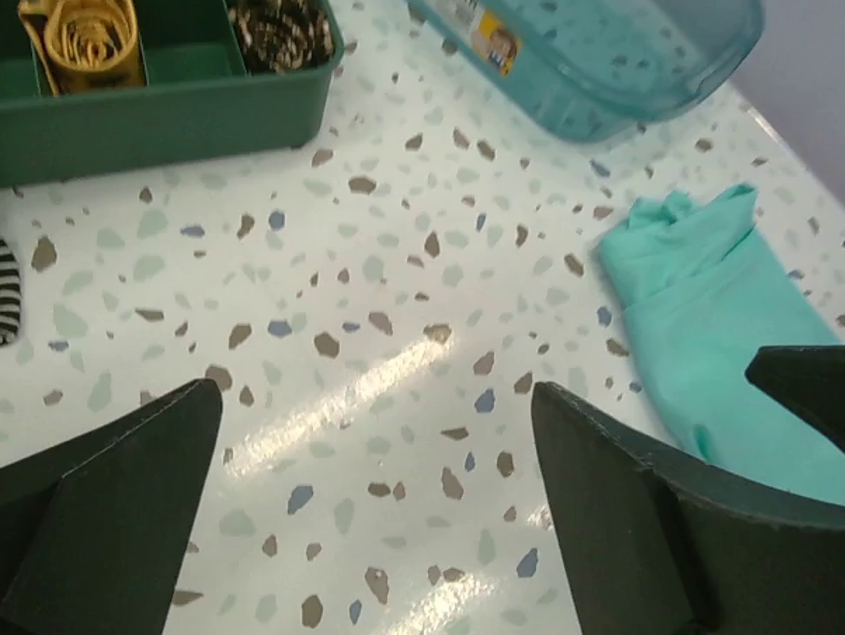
My fingers vs the teal cloth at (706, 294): how far apart, left to right?
A. left: 23.5cm
B. right: 23.5cm
Answer:
B.
How far is the tray at (13, 135) laterally from where the fingertips are?
A. right: 21.5cm
B. left: 21.5cm
Answer:
B.
What forward distance along the tool axis separates the fingertips from the tray at (13, 135)?
A. 20.0cm
B. 5.9cm
C. 10.9cm
Answer:
A.
